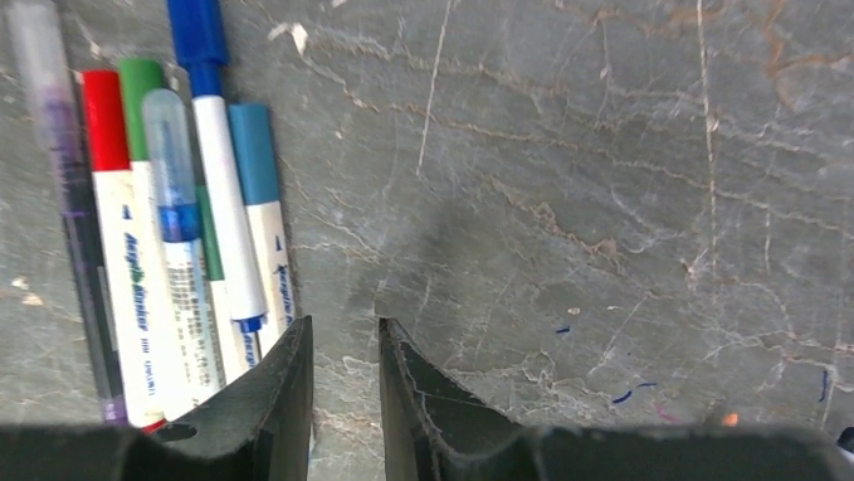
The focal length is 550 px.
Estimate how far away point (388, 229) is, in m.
0.175
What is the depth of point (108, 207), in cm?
17.1
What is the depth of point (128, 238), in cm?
17.2
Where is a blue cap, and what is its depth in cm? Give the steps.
Location: (249, 115)
Edges: (246, 104), (262, 203)
Span in the image = sqrt((262 - 246)^2 + (203 - 104)^2) = 100 px
True span: about 3.0 cm
Depth = focal length * true span / span in the image = 550 * 3.0 / 100 = 16.5 cm
